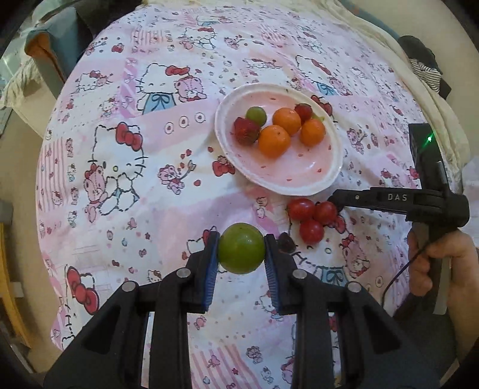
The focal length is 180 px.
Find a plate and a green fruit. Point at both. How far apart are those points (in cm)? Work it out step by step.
Plate: at (278, 186), depth: about 21.8 cm
Green fruit: at (241, 252), depth: about 10.0 cm
Gap across the image: about 6.0 cm
Depth gap = 21.8 - 10.0 = 11.8 cm
Distance = sqrt(gap across the image^2 + depth gap^2) = sqrt(6.0^2 + 11.8^2) = 13.2 cm
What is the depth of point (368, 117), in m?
0.30
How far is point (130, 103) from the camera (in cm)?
21.6
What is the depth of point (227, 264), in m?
0.10
